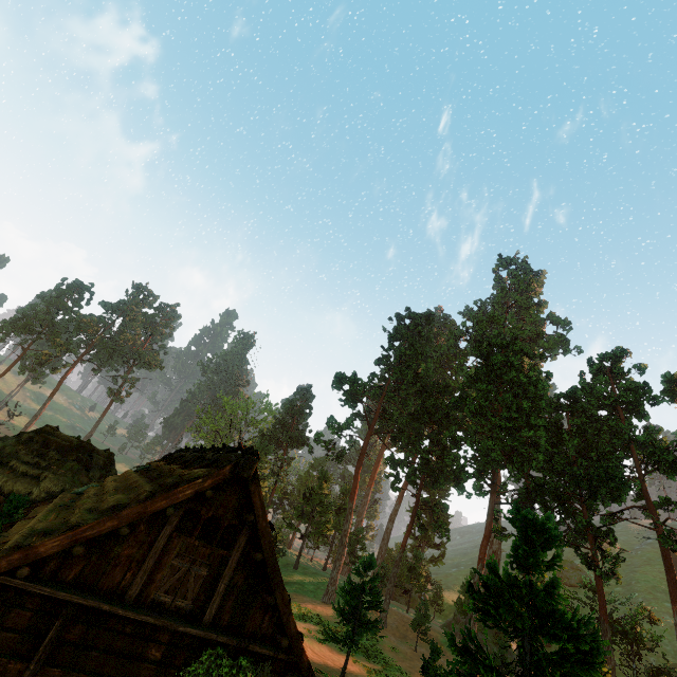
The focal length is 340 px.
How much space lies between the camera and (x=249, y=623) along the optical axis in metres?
9.48

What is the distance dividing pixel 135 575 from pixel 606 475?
101 feet

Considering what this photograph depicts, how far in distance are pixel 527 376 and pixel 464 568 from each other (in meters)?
53.5

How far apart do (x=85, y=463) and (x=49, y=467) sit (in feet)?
5.12

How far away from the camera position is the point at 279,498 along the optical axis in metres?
55.0

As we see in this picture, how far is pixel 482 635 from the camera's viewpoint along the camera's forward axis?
33.7m

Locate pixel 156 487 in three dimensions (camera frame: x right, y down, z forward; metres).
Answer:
(-5.49, 4.47, 10.19)

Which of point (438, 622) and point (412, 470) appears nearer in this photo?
point (412, 470)

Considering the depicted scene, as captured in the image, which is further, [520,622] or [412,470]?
[412,470]

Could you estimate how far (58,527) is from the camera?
8305 millimetres

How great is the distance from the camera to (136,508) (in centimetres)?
835

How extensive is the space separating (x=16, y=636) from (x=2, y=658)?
35cm

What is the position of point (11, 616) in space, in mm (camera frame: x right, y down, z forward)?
(-6717, 5697, 6945)

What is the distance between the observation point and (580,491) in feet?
88.3

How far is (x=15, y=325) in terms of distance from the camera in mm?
57875

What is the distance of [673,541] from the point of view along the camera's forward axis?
77.8 feet

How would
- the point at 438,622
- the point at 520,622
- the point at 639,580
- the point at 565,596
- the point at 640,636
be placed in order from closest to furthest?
the point at 520,622
the point at 640,636
the point at 565,596
the point at 438,622
the point at 639,580

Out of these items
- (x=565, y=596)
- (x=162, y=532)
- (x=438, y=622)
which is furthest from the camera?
(x=438, y=622)

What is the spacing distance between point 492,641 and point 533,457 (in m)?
21.1

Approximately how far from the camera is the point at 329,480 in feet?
144

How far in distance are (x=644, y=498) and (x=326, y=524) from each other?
3123 centimetres

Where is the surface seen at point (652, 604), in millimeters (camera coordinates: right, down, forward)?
(39408, 33427, 42531)

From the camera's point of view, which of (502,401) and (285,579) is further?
(285,579)
